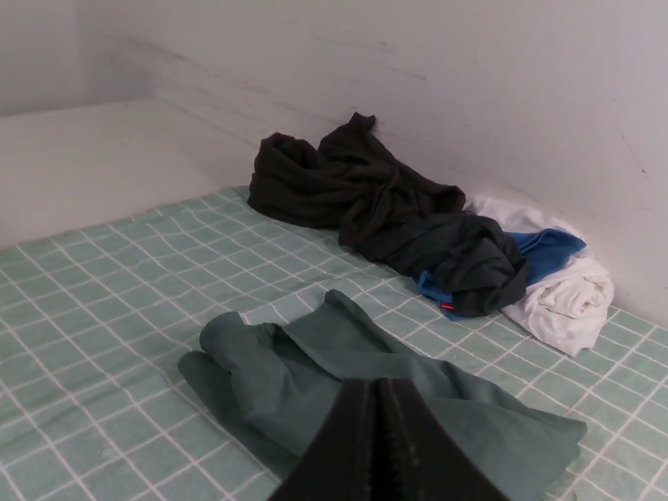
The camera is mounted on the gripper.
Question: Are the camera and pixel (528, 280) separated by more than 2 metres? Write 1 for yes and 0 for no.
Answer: 0

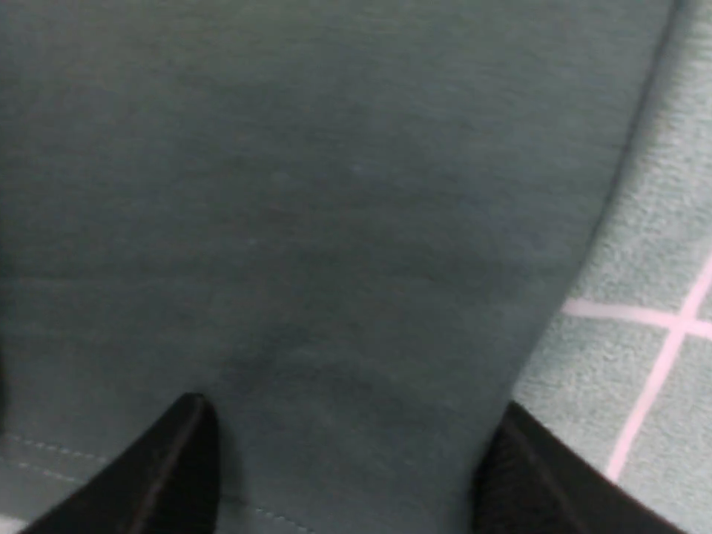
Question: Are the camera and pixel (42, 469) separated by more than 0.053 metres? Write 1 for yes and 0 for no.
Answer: 1

